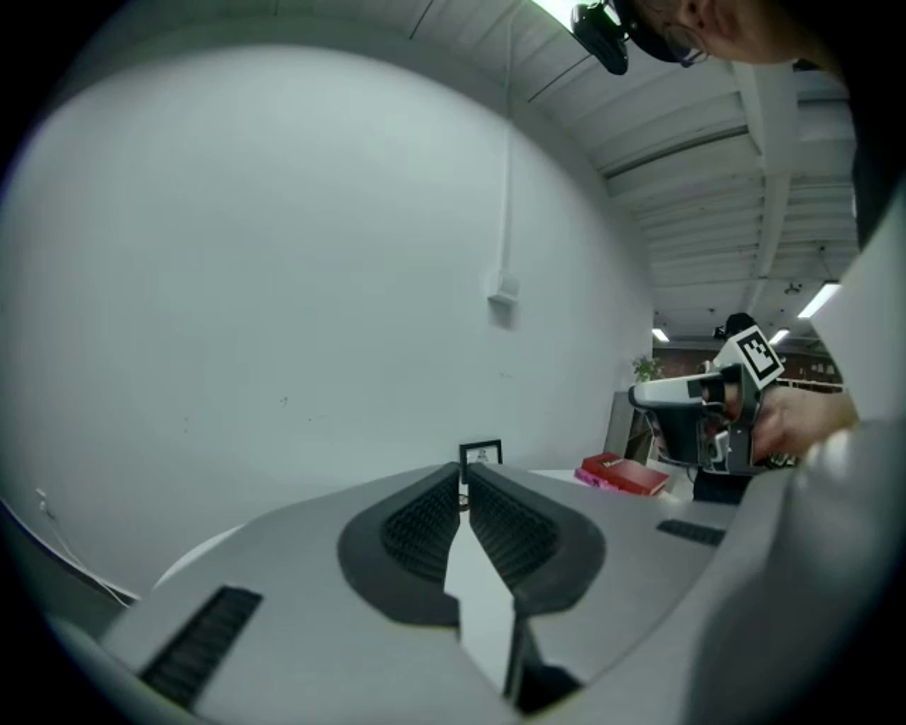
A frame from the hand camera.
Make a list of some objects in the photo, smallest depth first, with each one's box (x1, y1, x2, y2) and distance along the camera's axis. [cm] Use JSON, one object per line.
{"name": "red box", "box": [582, 453, 670, 496], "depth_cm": 50.0}
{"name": "white wall outlet box", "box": [487, 269, 520, 306], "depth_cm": 58.6}
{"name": "green potted plant", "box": [633, 355, 664, 382], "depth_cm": 109.9}

